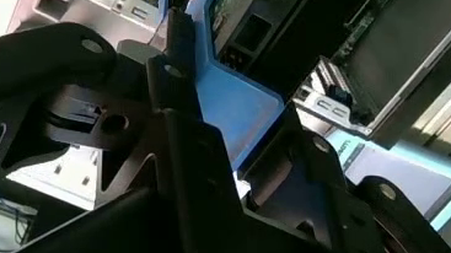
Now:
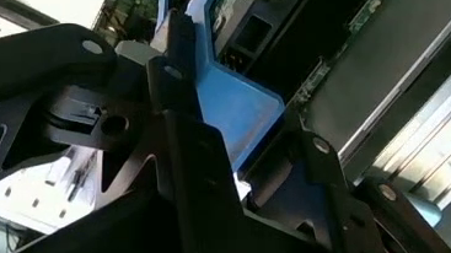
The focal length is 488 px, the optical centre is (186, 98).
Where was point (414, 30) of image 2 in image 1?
out of view
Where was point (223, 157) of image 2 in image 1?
on the gripper
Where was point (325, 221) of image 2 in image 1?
on the gripper
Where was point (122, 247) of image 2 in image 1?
on the gripper
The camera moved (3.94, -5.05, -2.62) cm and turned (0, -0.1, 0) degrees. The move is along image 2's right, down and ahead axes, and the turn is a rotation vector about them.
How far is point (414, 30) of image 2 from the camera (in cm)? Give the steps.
In image 1: out of view, so can't triangulate
Depth by eye ≈ 40.9 cm
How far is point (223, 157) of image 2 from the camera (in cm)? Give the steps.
In image 1: it moves with the camera, so can't triangulate
Depth by eye ≈ 9.0 cm
